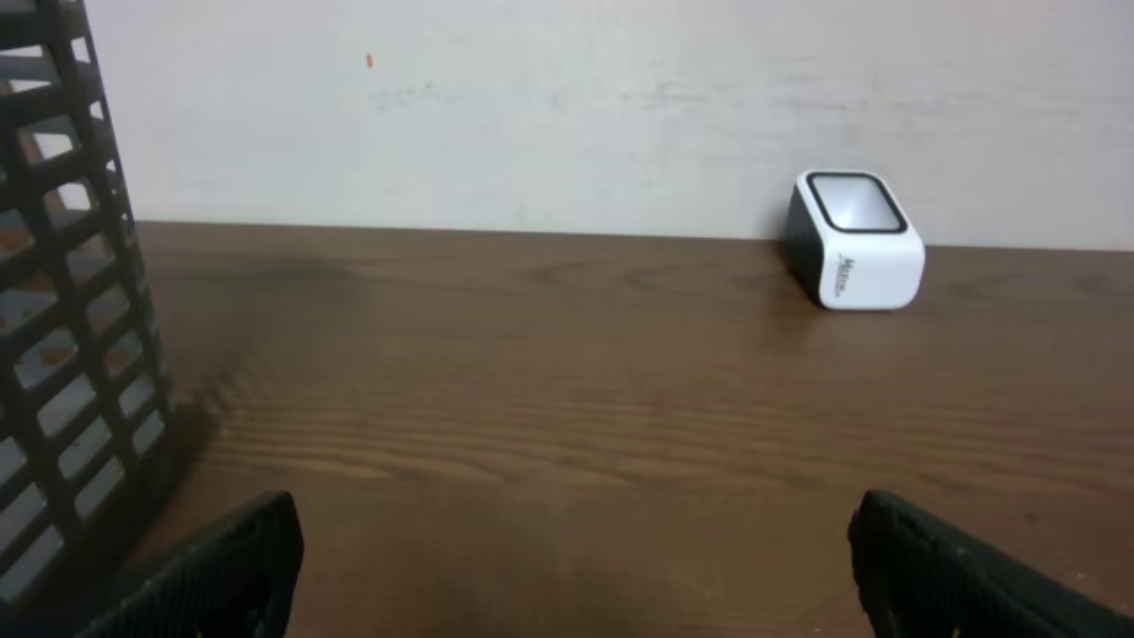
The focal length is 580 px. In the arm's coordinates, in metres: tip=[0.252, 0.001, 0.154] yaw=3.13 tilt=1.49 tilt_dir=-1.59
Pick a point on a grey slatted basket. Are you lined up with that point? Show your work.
Grey slatted basket: pixel (84, 380)
Going straight down, the gripper lands: below the picture
Offset right in the picture: about -0.197 m
Offset up in the picture: about 0.123 m
Picture right, in the arm's axes = (cos(yaw), sin(yaw)) = (cos(3.13), sin(3.13)) = (-1.000, 0.012)
Picture up, in the arm's axes = (-sin(yaw), cos(yaw)) = (-0.012, -1.000)
Move = offset right * picture right + offset up * picture up = -0.197 * (-1.000, 0.012) + 0.123 * (-0.012, -1.000) = (0.196, -0.125) m
Target = tip + move = (0.252, 0.001) + (0.196, -0.125) = (0.448, -0.124) m
Distance to move = sqrt(0.196^2 + (-0.125)^2) = 0.232 m
Lined up (within 0.02 m)? 0.232 >= 0.02, so no
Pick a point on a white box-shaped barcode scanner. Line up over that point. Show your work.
White box-shaped barcode scanner: pixel (856, 248)
Going straight down, the gripper lands: below the picture
Offset right in the picture: about 0.234 m
Offset up in the picture: about 0.362 m
Picture right, in the arm's axes = (cos(yaw), sin(yaw)) = (cos(3.13), sin(3.13)) = (-1.000, 0.012)
Picture up, in the arm's axes = (-sin(yaw), cos(yaw)) = (-0.012, -1.000)
Move = offset right * picture right + offset up * picture up = 0.234 * (-1.000, 0.012) + 0.362 * (-0.012, -1.000) = (-0.238, -0.359) m
Target = tip + move = (0.252, 0.001) + (-0.238, -0.359) = (0.014, -0.358) m
Distance to move = sqrt((-0.238)^2 + (-0.359)^2) = 0.431 m
Lined up already (within 0.02 m)? 0.431 >= 0.02, so no
